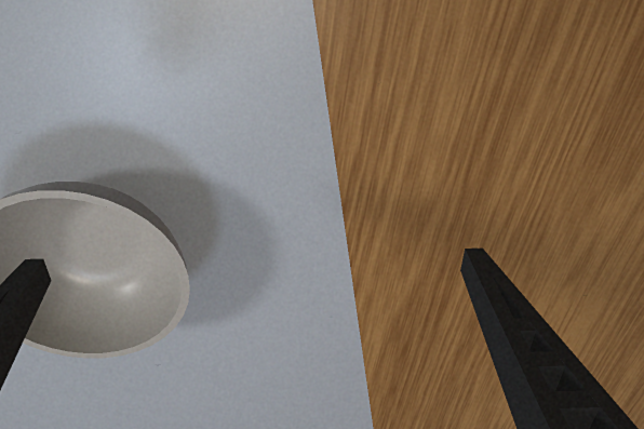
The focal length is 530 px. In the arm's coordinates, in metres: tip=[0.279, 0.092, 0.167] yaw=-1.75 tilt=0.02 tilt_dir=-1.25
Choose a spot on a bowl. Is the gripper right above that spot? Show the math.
Bowl: at (86, 265)
Going straight down, the gripper lands at: (261, 126)
Error right in the picture ≈ -0.076 m
Error up in the picture ≈ -0.059 m
Picture right, in the arm's axes = (cos(yaw), sin(yaw)) = (cos(-1.75), sin(-1.75)) = (-0.178, -0.984)
Picture up, in the arm's axes = (-sin(yaw), cos(yaw)) = (0.984, -0.178)
Move = error right × picture right + error up × picture up = -0.076 × (-0.178, -0.984) + (-0.059) × (0.984, -0.178) = (-0.045, 0.085) m
New position = tip + move = (0.279, 0.092) + (-0.045, 0.085) = (0.234, 0.177) m
Distance to move = √((-0.045)² + 0.085²) = 0.096 m
Lined up (within 0.02 m)? 0.096 ≥ 0.02, so no
